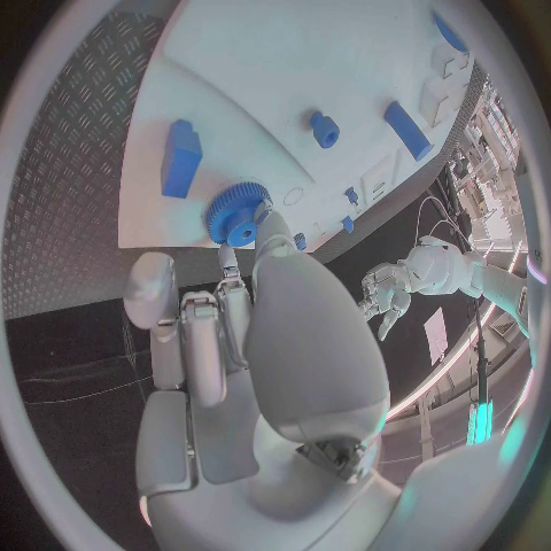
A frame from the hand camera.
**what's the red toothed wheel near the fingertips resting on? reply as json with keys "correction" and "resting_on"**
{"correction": "the toothed wheel is blue, not red", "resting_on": "a white surface"}

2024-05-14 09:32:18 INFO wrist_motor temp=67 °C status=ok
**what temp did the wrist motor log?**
the wrist motor logged 67 °C.

**From where the camera is, is the point seen at <235, 212> the more distant one compared to the point at <315, 232>? Yes or no?**
no

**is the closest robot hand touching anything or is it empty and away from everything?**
its fingertips are up against a toothed wheel.

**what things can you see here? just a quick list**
robot hands, blue parts, white board, textured metal surface

